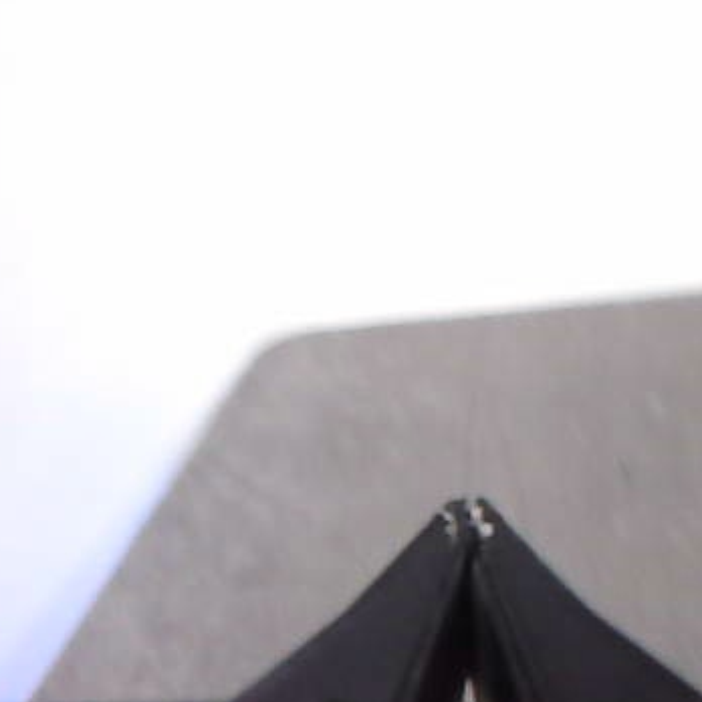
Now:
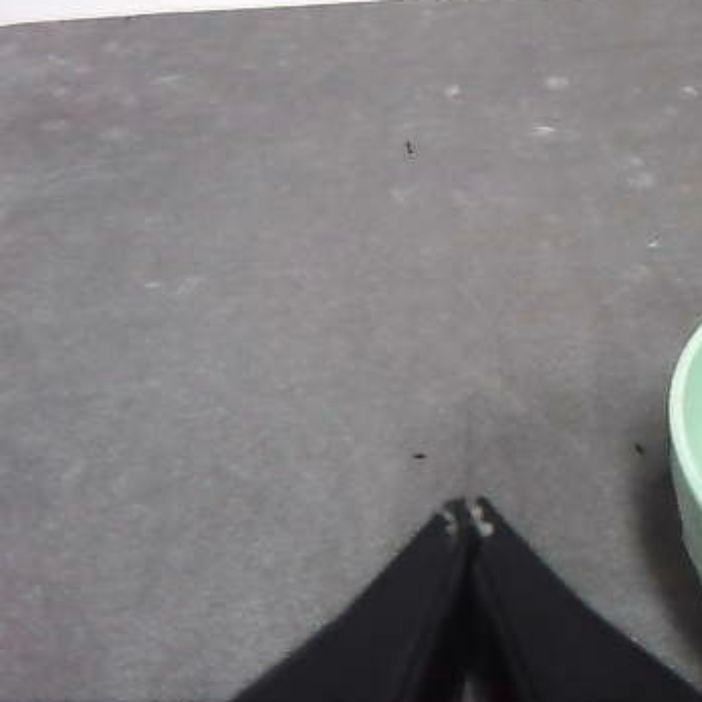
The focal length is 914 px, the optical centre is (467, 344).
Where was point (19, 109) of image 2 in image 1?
[320, 425]
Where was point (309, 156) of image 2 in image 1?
[545, 480]
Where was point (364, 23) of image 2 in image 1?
[580, 329]
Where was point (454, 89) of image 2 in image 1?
[660, 405]
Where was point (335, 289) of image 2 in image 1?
hidden
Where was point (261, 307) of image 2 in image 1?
hidden
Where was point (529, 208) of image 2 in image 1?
out of view
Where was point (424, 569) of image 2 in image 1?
on the gripper
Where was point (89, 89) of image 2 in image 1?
[370, 404]
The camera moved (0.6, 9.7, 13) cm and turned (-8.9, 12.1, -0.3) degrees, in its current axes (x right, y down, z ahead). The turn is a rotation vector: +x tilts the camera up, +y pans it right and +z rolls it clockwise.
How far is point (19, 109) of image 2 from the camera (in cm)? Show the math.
In image 1: (320, 425)
Lens distortion: small
With the camera's turn undone = (320, 425) rotated by (8.9, -12.1, 0.3) degrees = (112, 281)
Disparity in y = 281 - 109 = 172 px
Pixels from centre = 281 - 344 = -63 px
Depth = (focal length * move down - pixels from centre * move ahead) / disparity = (914 * 9.7 - (-63) * 13) / 172 = (8865.8 - (-819)) / 172 = 9684.8 / 172 = 56.3 cm
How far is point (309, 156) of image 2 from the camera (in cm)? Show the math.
In image 1: (545, 480)
Lens distortion: small
With the camera's turn undone = (545, 480) rotated by (8.9, -12.1, 0.3) degrees = (351, 337)
Disparity in y = 337 - 156 = 181 px
Pixels from centre = 337 - 344 = -7 px
Depth = (focal length * move down - pixels from centre * move ahead) / disparity = (914 * 9.7 - (-7) * 13) / 181 = (8865.8 - (-91)) / 181 = 8956.8 / 181 = 49.5 cm
